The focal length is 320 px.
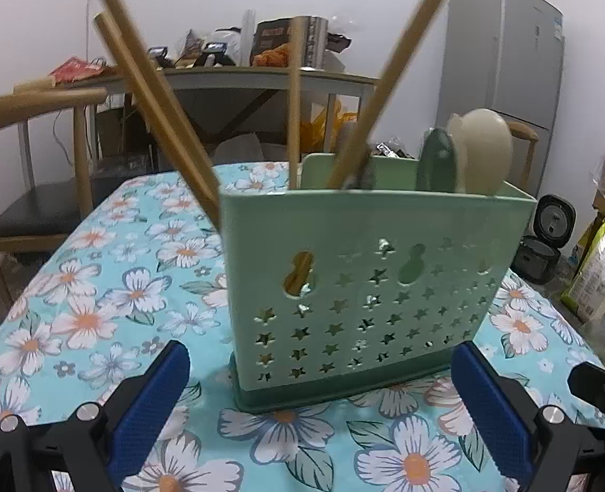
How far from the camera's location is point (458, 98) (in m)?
1.771

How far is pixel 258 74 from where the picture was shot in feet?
2.414

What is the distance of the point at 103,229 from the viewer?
14.38 inches

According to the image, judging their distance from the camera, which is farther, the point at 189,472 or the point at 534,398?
the point at 534,398

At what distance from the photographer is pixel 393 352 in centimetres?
19.1

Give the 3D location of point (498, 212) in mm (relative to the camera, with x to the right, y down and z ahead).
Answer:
(107, -19, 154)

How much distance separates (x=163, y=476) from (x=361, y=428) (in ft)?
0.380

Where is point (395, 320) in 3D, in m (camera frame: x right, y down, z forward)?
(0.053, 0.042, 0.176)

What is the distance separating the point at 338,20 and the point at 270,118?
69.9cm

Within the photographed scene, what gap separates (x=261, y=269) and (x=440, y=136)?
0.107 metres

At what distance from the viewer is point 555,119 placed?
5.211 feet

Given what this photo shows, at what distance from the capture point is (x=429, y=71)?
1916mm

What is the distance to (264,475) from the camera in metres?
0.135

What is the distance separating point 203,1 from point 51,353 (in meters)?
2.190

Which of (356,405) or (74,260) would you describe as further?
(74,260)

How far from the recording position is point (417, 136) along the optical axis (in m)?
2.123

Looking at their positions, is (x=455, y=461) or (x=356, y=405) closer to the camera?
(x=455, y=461)

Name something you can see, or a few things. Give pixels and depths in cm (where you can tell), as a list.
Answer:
- floral tablecloth (117, 313): 23.8 cm
- dark metal spoon (437, 160): 15.3 cm
- wooden chair (36, 105)
- mint green utensil holder (369, 292): 15.7 cm
